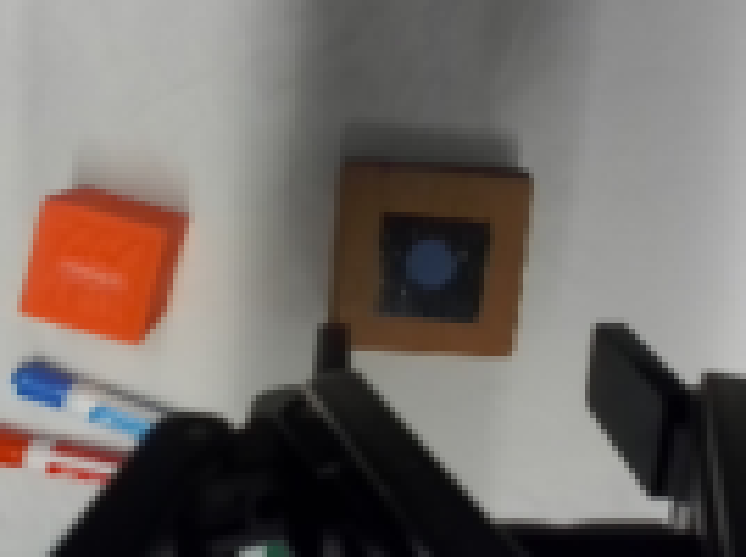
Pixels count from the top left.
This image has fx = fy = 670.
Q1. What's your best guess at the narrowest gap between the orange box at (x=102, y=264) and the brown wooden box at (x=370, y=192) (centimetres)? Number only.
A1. 7.1

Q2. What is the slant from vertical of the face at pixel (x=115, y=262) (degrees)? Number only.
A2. 89

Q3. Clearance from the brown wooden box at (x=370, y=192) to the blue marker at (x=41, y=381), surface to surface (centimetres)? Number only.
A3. 11.2

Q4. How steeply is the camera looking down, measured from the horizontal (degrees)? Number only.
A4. 78

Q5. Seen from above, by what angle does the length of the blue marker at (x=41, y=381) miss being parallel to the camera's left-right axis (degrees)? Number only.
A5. 25

